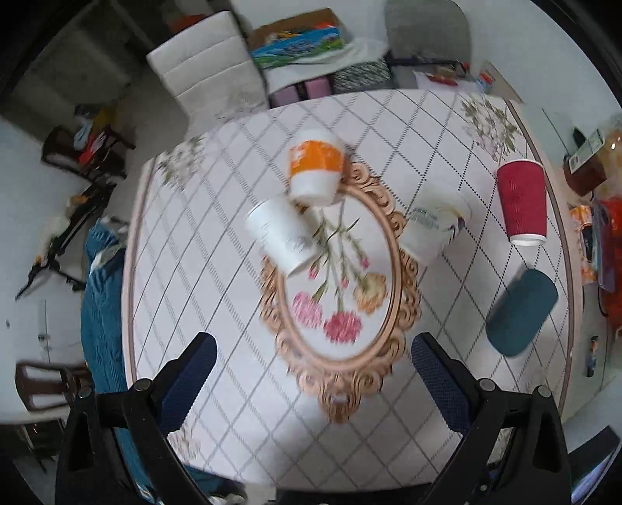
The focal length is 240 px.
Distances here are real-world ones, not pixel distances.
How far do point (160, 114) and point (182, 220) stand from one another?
7.648 feet

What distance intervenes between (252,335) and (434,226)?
275 mm

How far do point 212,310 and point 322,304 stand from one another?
17.2cm

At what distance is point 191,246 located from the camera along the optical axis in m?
0.368

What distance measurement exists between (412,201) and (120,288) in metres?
0.975

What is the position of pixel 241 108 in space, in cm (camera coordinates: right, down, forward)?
(-30.0, -64.5, 80.5)

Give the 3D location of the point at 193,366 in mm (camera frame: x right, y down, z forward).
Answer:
(-50, 43, 84)

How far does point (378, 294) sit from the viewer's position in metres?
0.296

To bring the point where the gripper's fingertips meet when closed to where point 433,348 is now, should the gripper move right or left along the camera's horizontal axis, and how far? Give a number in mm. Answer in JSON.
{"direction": "right", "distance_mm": 54}

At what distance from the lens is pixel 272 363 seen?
0.306 m

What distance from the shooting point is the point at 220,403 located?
30.8cm

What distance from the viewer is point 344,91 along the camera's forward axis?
0.767 metres

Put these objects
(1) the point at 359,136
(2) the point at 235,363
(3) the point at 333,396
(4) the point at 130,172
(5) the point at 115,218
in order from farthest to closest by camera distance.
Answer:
(4) the point at 130,172 → (5) the point at 115,218 → (1) the point at 359,136 → (2) the point at 235,363 → (3) the point at 333,396

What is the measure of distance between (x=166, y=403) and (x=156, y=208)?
47.3 cm

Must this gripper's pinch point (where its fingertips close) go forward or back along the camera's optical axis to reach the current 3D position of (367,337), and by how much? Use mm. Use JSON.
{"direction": "forward", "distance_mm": 158}

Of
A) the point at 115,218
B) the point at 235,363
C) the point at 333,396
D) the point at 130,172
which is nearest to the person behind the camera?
the point at 333,396

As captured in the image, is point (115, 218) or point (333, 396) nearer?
point (333, 396)

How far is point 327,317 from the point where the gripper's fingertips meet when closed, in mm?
177

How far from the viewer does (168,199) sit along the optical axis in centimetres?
40.4

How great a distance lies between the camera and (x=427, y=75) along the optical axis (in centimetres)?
65.0

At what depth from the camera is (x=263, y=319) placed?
0.320m

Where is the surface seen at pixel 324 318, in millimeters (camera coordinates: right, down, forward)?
(15, 71, 304)

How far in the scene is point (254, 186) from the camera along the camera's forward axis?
0.362m

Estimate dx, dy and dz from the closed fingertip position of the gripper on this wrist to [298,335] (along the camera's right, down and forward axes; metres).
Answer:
(-0.020, 0.061, 0.176)

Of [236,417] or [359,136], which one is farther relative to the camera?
[359,136]

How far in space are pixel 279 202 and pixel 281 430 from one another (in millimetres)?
317

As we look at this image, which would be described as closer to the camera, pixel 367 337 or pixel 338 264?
pixel 367 337
